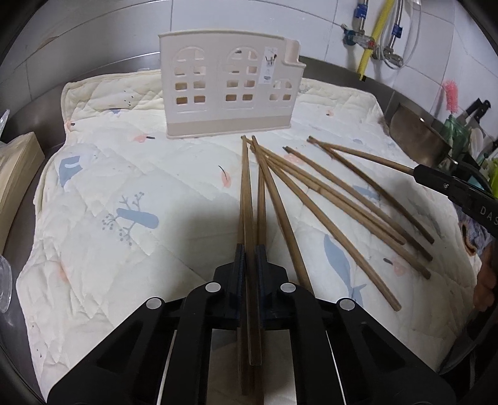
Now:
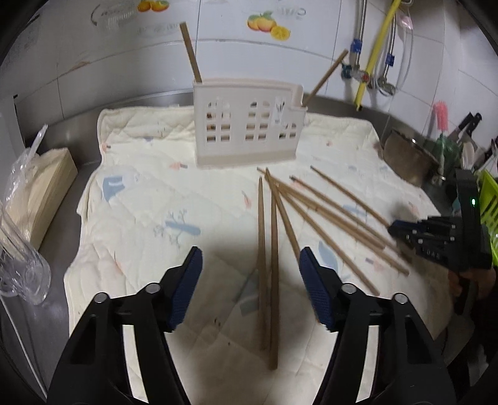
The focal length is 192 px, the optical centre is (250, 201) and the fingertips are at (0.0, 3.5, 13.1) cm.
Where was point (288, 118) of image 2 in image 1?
[281, 75]
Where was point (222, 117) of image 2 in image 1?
[194, 73]
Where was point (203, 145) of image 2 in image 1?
[172, 109]
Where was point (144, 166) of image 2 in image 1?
[105, 142]
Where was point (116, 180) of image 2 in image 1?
[74, 161]
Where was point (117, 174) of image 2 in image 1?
[75, 154]
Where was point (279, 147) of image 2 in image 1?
[270, 112]
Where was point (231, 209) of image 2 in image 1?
[203, 188]
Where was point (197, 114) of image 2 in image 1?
[164, 71]
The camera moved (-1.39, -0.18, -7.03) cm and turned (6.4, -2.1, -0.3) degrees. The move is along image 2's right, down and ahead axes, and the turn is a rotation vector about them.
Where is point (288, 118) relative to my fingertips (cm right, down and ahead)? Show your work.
In image 1: (281, 75)
Lens distortion: too large to triangulate
Depth by eye ≈ 29.5 cm
Right of the camera ≈ 6.3 cm
Down from the camera ≈ -13.8 cm
From the fingertips = (right, down, depth) - fingertips = (6.3, -13.8, 29.5) - (0.0, 3.5, 13.1) = (6.3, -17.3, 16.4) cm
Between the fingers? no
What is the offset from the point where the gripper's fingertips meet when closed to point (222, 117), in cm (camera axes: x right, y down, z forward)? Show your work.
In image 1: (194, 73)
Lens distortion: too large to triangulate
Depth by eye ≈ 26.2 cm
Right of the camera ≈ -4.2 cm
Down from the camera ≈ -12.3 cm
From the fingertips = (right, down, depth) - fingertips = (-4.2, -12.3, 26.2) - (0.0, 3.5, 13.1) = (-4.2, -15.8, 13.1) cm
Between the fingers? no
